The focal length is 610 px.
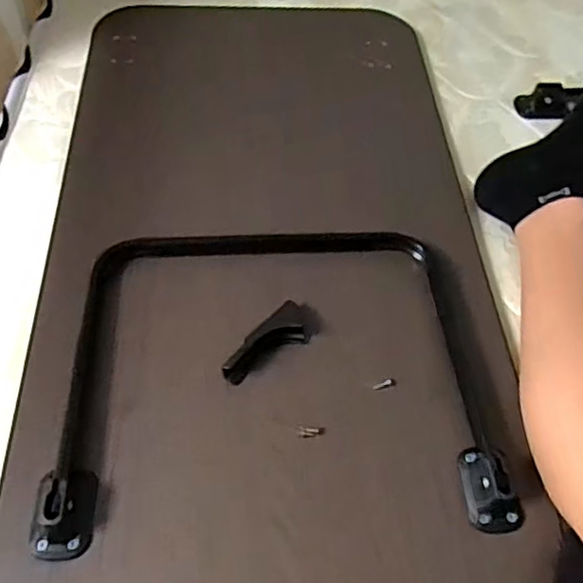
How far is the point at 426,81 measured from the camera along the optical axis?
0.717 m

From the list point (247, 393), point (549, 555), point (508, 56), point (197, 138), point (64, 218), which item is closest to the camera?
point (549, 555)

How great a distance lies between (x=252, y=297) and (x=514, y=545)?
26.7cm

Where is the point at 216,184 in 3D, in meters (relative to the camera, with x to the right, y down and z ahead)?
(-0.076, -0.109, 0.612)

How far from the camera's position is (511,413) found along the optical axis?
0.470 meters

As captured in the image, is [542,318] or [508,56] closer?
[542,318]

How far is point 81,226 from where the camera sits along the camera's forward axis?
22.07 inches

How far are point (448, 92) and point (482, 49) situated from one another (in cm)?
9.3

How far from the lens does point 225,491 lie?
0.429 m

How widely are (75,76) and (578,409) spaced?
0.617 meters

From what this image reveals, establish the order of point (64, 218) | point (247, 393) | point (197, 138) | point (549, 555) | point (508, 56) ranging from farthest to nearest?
point (508, 56) → point (197, 138) → point (64, 218) → point (247, 393) → point (549, 555)

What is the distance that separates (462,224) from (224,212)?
23.1 centimetres

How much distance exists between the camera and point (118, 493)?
0.423 meters

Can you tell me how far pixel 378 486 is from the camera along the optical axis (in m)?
0.444

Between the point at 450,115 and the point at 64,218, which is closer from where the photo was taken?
the point at 64,218

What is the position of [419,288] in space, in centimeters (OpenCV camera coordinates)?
(11.2, -0.3, 52.9)

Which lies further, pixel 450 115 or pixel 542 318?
pixel 450 115

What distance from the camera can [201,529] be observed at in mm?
415

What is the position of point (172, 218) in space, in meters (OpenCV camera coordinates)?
(-0.115, -0.070, 0.580)

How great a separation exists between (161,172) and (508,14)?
1.680 feet

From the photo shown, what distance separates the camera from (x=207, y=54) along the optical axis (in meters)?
0.740

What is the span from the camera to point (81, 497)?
0.417 meters

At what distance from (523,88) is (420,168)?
0.656 feet
